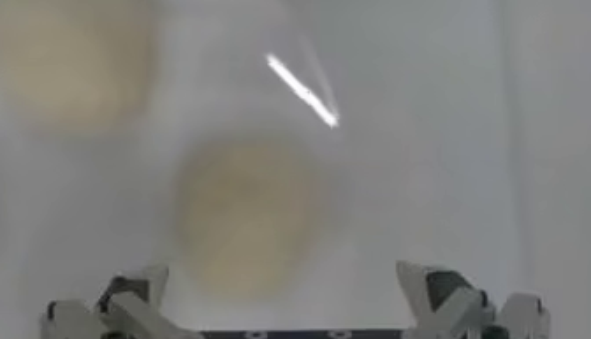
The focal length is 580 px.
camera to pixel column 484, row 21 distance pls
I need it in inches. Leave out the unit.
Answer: 18.9
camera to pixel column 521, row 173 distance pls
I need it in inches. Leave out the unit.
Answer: 18.6
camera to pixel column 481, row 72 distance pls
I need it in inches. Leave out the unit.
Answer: 18.5
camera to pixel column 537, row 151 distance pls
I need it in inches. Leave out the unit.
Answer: 18.1
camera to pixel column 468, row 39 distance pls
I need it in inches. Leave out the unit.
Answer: 18.3
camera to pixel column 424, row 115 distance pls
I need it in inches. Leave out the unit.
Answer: 16.8
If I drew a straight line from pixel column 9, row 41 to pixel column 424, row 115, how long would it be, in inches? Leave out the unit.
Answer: 11.1
